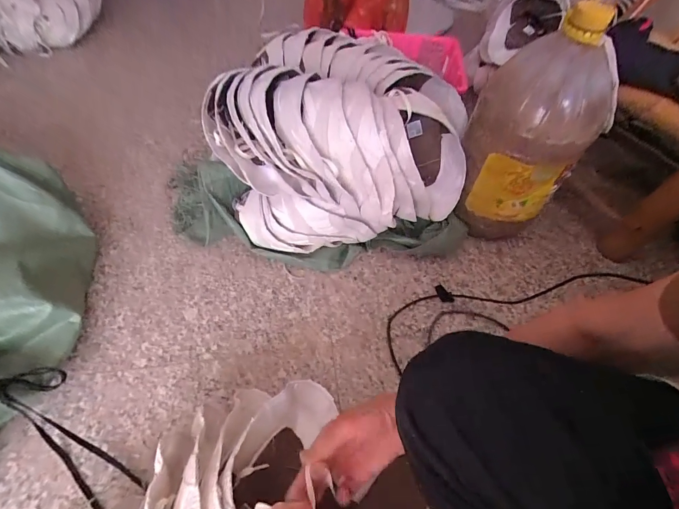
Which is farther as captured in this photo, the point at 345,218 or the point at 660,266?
the point at 660,266

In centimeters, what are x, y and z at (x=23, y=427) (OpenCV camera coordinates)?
(-44.9, 24.6, 49.0)

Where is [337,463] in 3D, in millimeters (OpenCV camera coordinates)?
(-2, 242, 399)

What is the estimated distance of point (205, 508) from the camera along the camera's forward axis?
34.3 centimetres

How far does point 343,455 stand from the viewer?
0.397 m

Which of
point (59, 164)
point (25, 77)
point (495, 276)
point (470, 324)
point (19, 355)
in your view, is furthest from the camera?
point (25, 77)

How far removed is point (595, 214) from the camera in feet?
2.880

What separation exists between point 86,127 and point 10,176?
360 mm

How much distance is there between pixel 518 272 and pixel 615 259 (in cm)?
23.1

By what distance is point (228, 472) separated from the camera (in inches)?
14.52

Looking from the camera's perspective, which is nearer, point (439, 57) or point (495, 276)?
point (495, 276)

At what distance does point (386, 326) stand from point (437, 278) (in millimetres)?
154

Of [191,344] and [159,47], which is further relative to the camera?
[159,47]

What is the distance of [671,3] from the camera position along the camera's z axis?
0.692 m

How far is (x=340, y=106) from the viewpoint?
0.484m

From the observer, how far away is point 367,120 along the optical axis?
19.98 inches

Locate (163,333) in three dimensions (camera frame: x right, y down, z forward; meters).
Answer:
(-0.299, 0.134, 0.587)

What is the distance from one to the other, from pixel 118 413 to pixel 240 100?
51.6 centimetres

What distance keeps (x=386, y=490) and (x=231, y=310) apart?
371 mm

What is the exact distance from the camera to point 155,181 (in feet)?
2.545

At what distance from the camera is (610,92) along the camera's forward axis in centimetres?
51.6

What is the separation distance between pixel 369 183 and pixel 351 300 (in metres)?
0.223

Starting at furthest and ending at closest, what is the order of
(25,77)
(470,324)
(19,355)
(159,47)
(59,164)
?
(159,47), (25,77), (59,164), (470,324), (19,355)
